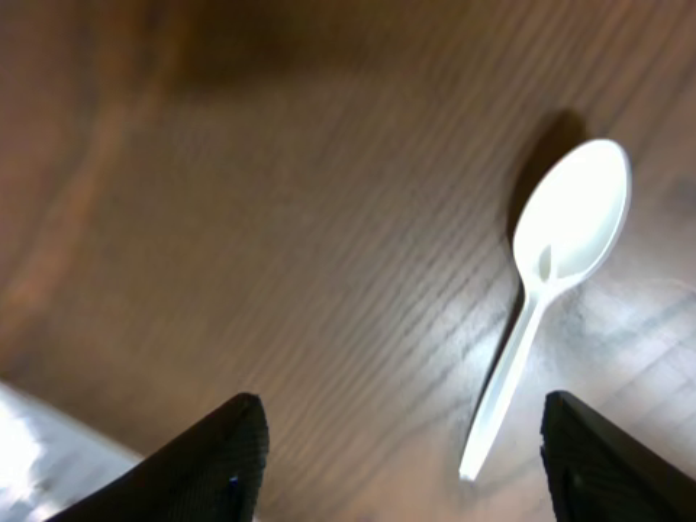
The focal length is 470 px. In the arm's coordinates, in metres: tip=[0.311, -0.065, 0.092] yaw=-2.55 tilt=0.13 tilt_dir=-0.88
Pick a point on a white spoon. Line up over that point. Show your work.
White spoon: at (572, 216)
Where the gripper would land: (400, 267)
Error right in the image ≈ 0.067 m
Error up in the image ≈ 0.024 m
Image right, in the arm's axes = (cos(yaw), sin(yaw)) = (cos(-2.55), sin(-2.55)) = (-0.830, -0.558)
Image up, in the arm's axes = (-sin(yaw), cos(yaw)) = (0.558, -0.830)
Move = error right · image right + error up · image up = 0.067 · (-0.830, -0.558) + 0.024 · (0.558, -0.830) = (-0.042, -0.057) m
Target = tip + move = (0.311, -0.065) + (-0.042, -0.057) = (0.269, -0.122) m
Distance to move = √((-0.042)² + (-0.057)²) = 0.071 m
Lined up to begin with (within 0.02 m)? 0.071 ≥ 0.02, so no
